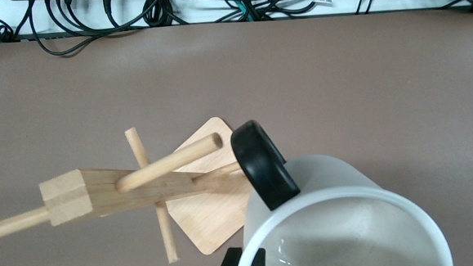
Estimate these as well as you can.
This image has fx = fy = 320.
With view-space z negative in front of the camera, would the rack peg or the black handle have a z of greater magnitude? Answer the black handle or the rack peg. the rack peg
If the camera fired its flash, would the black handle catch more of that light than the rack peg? yes
